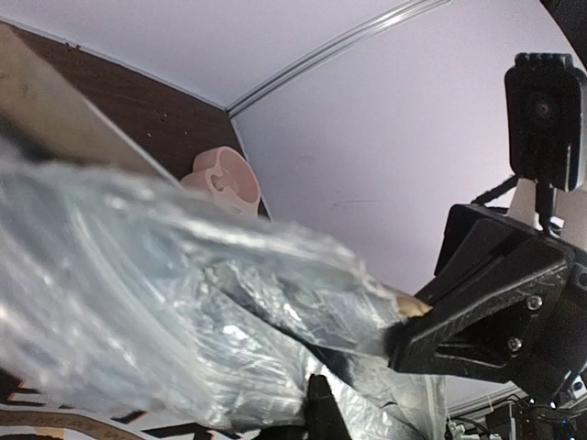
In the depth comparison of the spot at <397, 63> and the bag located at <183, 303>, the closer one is the bag located at <183, 303>.
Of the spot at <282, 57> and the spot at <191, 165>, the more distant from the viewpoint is the spot at <282, 57>.
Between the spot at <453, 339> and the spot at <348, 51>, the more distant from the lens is the spot at <348, 51>.
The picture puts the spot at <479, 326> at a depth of 11.2 cm.
